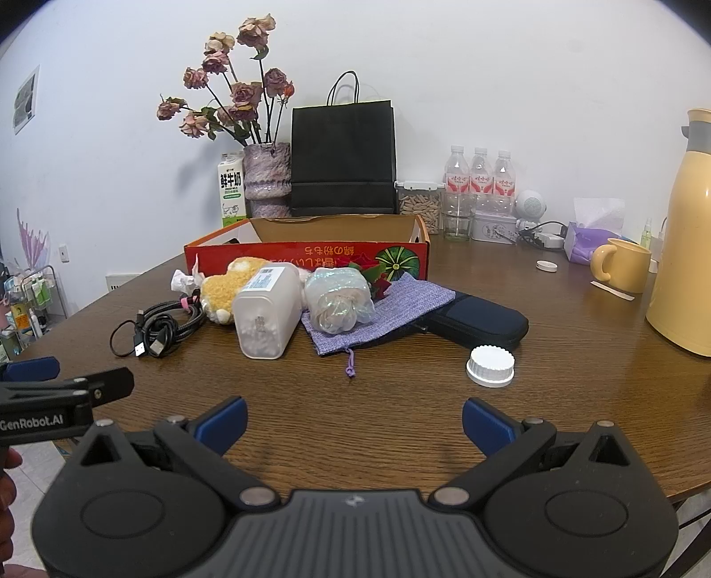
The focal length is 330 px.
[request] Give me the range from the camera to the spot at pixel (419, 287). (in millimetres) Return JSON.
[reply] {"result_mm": 344}
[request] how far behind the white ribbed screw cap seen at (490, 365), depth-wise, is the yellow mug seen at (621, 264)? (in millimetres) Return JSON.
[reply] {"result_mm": 184}
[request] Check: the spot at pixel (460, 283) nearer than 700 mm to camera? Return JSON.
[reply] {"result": true}
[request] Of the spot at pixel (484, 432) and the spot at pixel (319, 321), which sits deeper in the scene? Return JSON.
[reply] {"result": "spot at pixel (319, 321)"}
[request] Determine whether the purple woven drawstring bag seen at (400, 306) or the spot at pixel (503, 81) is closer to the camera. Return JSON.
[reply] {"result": "purple woven drawstring bag seen at (400, 306)"}
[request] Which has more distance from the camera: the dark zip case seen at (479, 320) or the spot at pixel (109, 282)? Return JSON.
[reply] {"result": "spot at pixel (109, 282)"}
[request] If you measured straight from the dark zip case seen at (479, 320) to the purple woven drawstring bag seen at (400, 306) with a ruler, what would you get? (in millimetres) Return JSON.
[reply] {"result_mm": 79}
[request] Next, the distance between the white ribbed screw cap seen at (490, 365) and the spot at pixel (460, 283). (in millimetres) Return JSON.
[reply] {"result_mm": 232}
